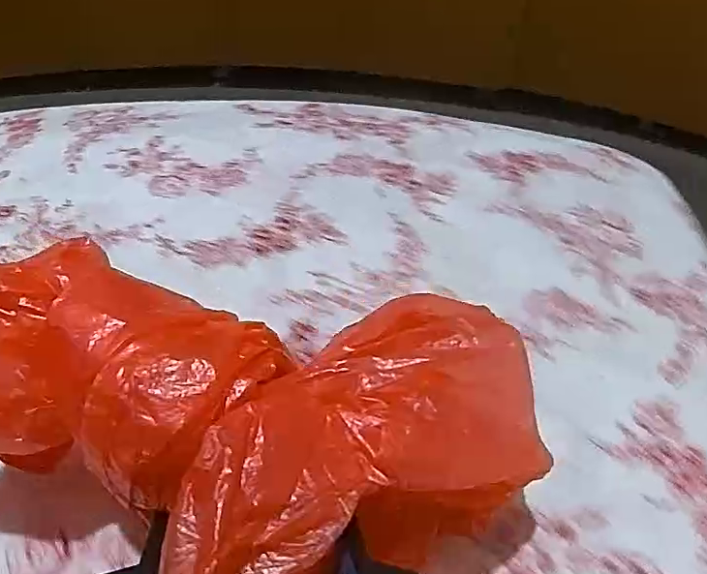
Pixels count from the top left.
(1) Looking at this photo, what's the depth of the orange bag at (217, 411)?
Solution: 4 inches
(2) Tell me the distance between the camera and pixel (328, 31).
Solution: 56 inches
(3) What is the depth value of pixel (648, 294)?
Solution: 9 inches
